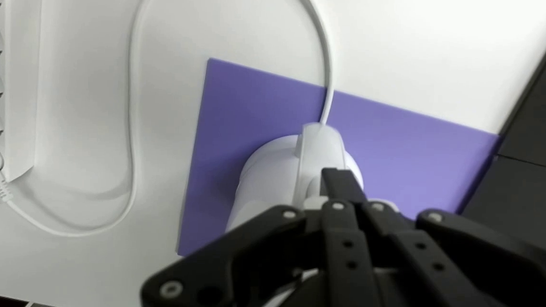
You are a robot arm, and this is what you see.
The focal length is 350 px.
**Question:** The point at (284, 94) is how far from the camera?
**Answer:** 13.6 inches

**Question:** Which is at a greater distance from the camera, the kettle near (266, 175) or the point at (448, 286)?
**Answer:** The kettle near (266, 175)

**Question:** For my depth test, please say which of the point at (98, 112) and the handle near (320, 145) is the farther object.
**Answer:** The point at (98, 112)

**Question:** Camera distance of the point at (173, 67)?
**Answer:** 13.5 inches

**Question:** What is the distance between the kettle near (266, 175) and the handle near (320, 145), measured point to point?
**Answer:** 3.4 inches

